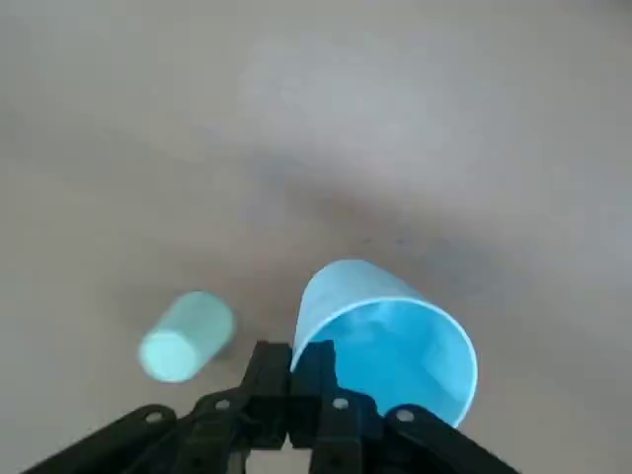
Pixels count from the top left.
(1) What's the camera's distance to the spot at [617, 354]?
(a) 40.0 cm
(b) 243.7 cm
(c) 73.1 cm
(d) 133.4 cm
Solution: a
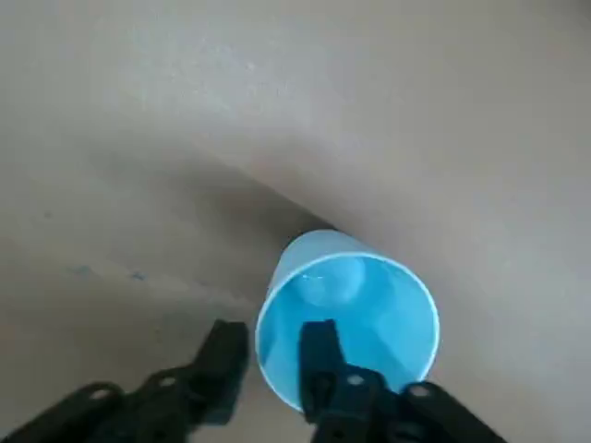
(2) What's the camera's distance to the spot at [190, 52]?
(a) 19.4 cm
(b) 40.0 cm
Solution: a
